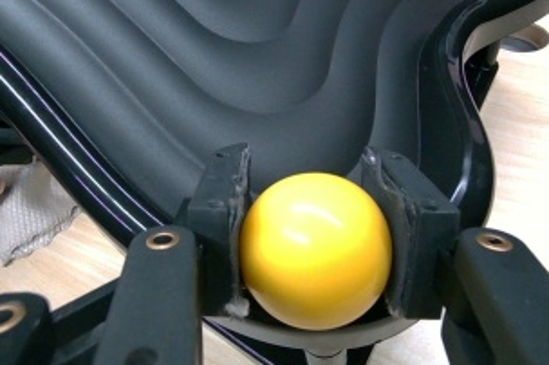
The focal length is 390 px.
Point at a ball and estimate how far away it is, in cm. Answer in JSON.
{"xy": [316, 248], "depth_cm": 7.9}
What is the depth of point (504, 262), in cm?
6.5
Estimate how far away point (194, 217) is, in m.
0.075
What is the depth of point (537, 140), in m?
0.261
